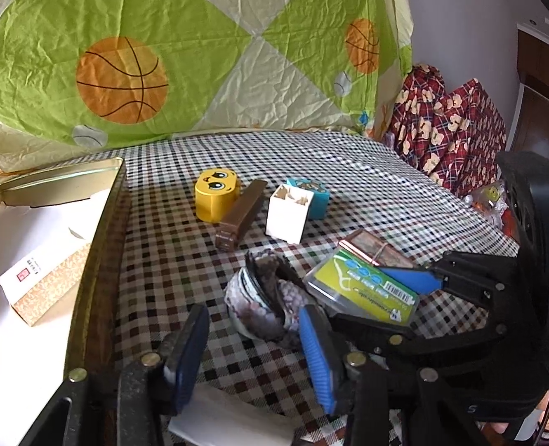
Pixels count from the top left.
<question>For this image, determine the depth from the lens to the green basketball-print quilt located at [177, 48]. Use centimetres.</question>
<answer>31.7</answer>
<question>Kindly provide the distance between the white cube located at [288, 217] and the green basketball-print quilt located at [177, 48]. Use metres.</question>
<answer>0.345</answer>
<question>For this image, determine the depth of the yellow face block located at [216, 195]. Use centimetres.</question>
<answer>21.8</answer>
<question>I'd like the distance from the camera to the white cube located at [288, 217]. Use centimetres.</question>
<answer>20.6</answer>
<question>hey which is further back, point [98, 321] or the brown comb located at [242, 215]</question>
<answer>brown comb located at [242, 215]</answer>
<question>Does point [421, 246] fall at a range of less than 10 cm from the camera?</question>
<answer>No</answer>
